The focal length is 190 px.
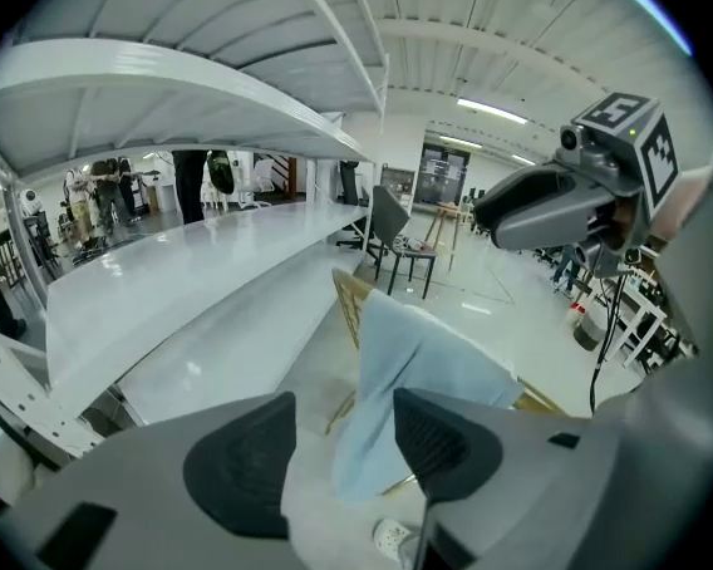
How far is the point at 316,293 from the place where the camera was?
1.117 meters

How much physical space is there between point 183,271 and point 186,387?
0.491m

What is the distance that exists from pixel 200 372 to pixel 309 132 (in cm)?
99.5

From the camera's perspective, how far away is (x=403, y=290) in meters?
1.631

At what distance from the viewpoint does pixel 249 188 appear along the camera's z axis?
2.573 meters

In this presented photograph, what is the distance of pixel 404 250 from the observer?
50.09 inches

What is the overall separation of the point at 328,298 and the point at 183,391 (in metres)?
0.828

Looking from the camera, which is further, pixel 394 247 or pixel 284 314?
pixel 394 247

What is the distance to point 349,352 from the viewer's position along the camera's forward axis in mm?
987

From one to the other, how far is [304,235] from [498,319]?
1.728 meters

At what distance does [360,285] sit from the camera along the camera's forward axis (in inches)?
7.49

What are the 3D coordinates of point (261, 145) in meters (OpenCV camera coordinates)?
(-0.498, -0.770, 0.830)

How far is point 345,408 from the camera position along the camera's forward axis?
27.60 inches

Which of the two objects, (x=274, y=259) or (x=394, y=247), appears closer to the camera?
(x=274, y=259)

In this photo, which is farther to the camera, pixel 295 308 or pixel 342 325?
pixel 342 325

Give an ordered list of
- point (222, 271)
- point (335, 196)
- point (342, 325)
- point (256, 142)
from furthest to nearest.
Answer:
1. point (335, 196)
2. point (342, 325)
3. point (256, 142)
4. point (222, 271)

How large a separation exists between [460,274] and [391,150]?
4.176 metres

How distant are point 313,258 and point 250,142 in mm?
961

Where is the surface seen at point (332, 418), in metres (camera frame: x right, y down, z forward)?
(-0.096, 0.555, 0.674)

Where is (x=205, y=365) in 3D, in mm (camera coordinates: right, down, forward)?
(-581, 309, 564)

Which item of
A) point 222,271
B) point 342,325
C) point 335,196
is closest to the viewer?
point 222,271

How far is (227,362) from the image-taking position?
0.607m

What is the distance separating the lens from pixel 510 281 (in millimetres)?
2225
